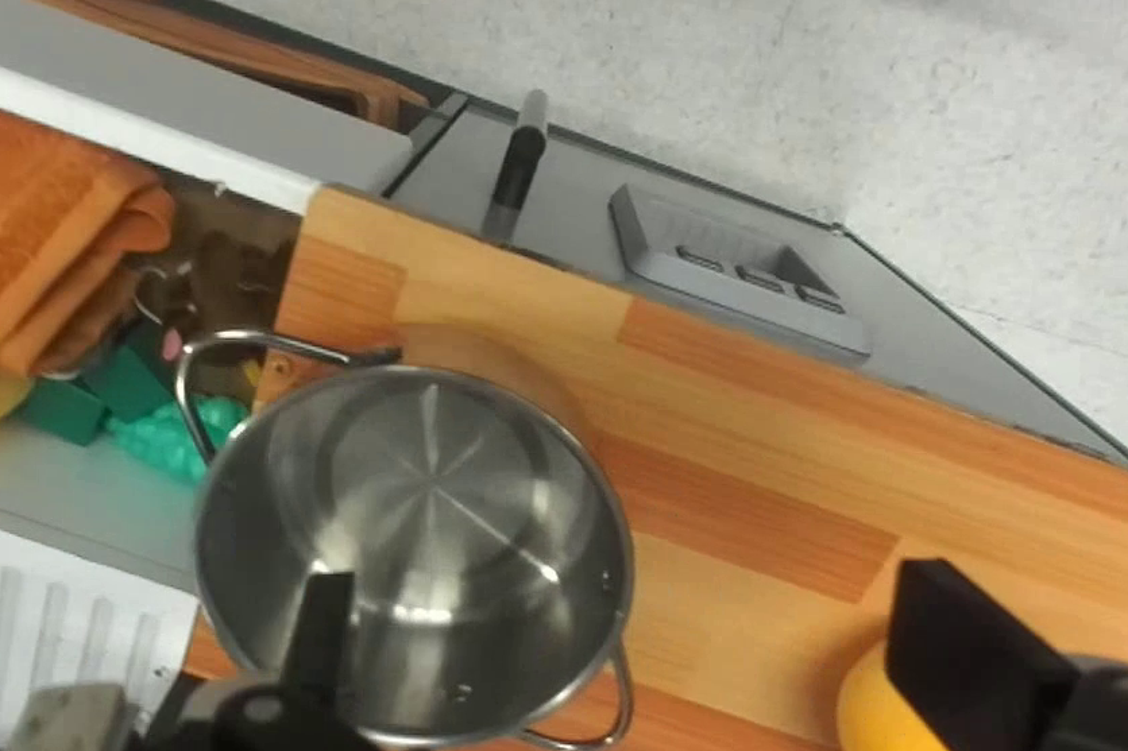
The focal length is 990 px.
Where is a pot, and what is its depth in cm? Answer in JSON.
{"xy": [435, 498], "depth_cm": 34.9}
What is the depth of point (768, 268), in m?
0.555
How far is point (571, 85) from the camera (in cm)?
86.2
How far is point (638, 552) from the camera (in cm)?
37.7
